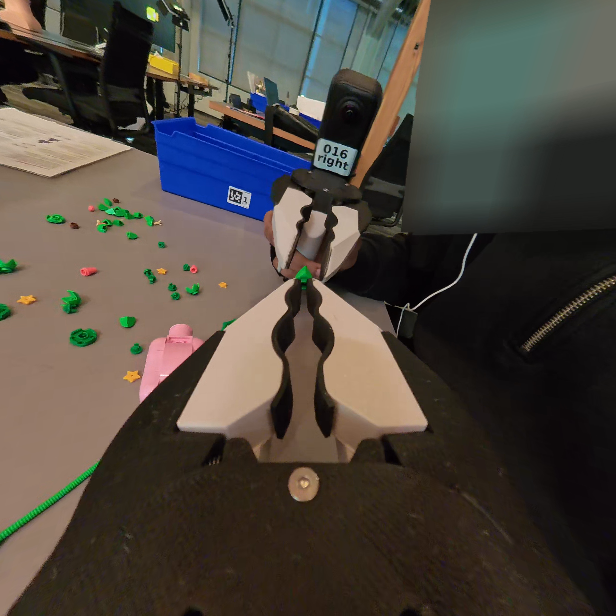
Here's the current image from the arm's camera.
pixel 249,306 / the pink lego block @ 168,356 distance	0.147 meters
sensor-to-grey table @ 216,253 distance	0.364 meters
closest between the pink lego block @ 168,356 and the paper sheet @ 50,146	the pink lego block
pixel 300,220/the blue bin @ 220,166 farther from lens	the blue bin @ 220,166
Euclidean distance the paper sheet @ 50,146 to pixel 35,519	0.587 meters
